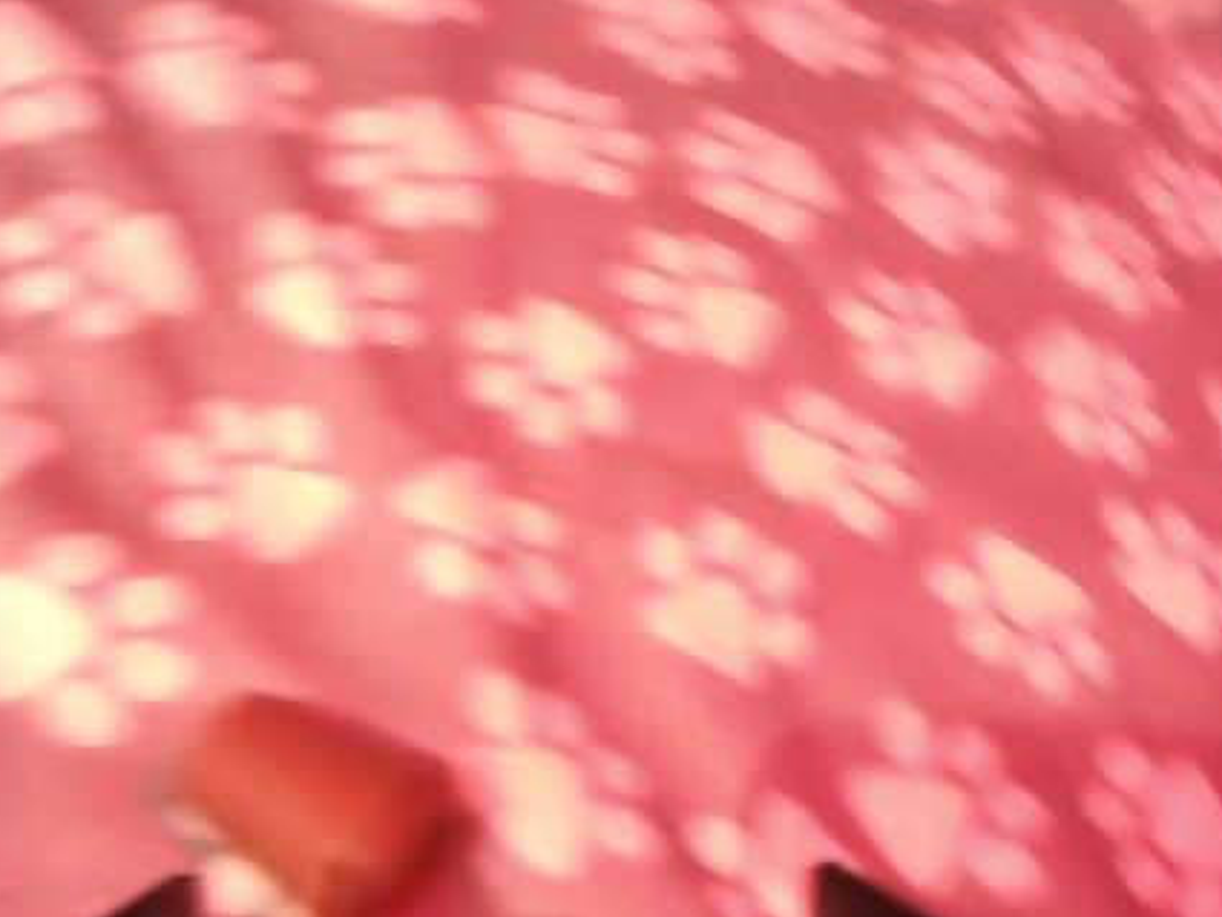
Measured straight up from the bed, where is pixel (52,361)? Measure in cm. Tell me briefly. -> Relative to the bed, the height of pixel (52,361) is 0.0 cm.
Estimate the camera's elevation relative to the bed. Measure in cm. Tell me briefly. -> The lens's height over the bed is 18.1 cm.
